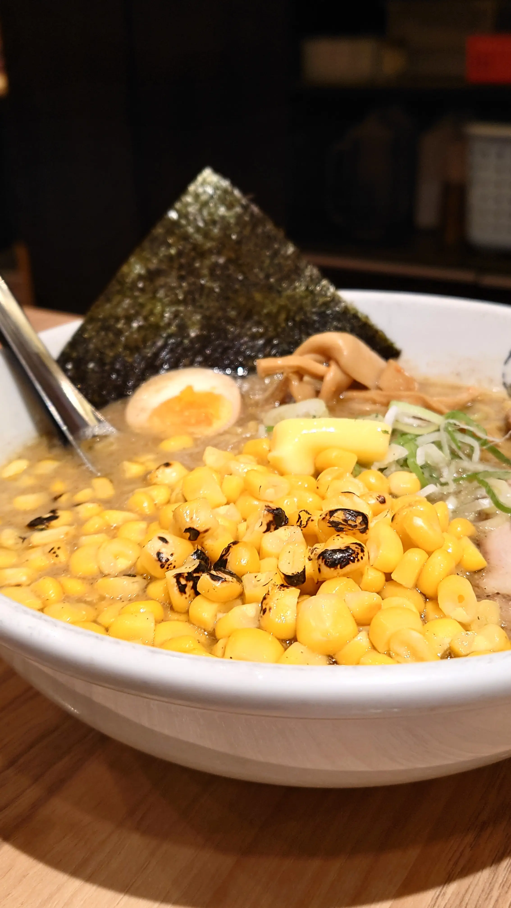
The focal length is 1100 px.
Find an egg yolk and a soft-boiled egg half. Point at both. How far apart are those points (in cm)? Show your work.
Egg yolk: at (190, 412), depth: about 36.9 cm
Soft-boiled egg half: at (185, 403), depth: about 37.2 cm
Gap in the image plane: about 0.4 cm
Depth gap = 37.2 - 36.9 = 0.3 cm
Distance = sqrt(gap in the image plane^2 + depth gap^2) = sqrt(0.4^2 + 0.3^2) = 0.5 cm
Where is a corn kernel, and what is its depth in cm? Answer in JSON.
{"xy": [253, 645], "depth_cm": 24.8}
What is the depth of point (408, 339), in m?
0.386
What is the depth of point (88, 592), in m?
0.284
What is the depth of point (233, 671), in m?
0.210
